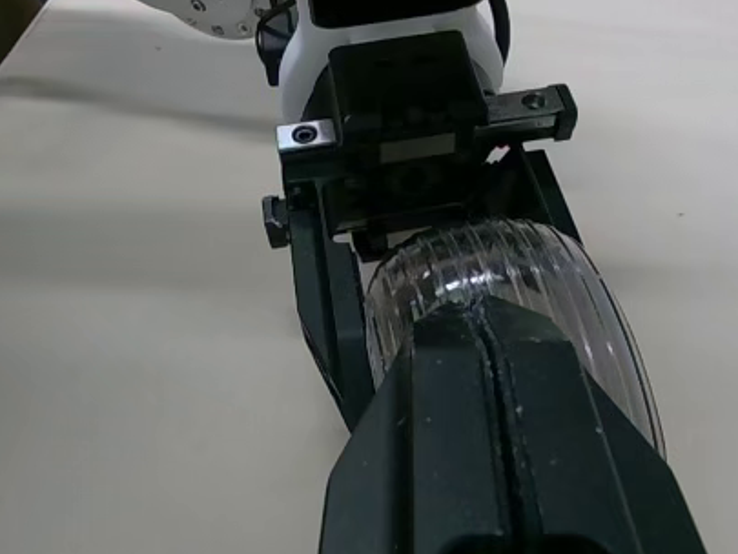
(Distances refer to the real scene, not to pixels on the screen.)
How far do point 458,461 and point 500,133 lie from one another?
0.123m

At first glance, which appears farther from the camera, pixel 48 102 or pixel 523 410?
pixel 48 102

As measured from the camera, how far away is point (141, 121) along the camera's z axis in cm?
30.3

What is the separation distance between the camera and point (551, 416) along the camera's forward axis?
0.066 meters

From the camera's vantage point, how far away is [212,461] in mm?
198

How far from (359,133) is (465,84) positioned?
0.028 meters

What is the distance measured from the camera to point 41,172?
0.283 m

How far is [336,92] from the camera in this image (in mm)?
167

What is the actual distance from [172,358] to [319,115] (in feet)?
0.301

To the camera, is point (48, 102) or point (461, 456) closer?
point (461, 456)

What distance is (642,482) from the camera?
0.205 ft

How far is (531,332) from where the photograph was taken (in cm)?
7.8

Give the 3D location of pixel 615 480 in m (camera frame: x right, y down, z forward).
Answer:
(0.022, 0.018, 0.062)

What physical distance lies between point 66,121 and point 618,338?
260 millimetres

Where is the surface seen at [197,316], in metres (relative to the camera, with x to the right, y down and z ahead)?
(-0.055, 0.013, 0.233)

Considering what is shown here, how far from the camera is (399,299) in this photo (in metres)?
0.132

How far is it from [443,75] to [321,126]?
31 mm

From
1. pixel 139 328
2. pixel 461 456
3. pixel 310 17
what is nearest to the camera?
pixel 461 456

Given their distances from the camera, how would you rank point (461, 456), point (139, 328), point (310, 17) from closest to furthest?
point (461, 456), point (310, 17), point (139, 328)

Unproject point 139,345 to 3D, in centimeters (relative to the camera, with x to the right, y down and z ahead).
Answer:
(-7.1, 2.1, 22.6)

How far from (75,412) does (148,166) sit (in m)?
0.111

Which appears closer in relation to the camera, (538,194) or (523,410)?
(523,410)

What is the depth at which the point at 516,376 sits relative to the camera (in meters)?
0.070
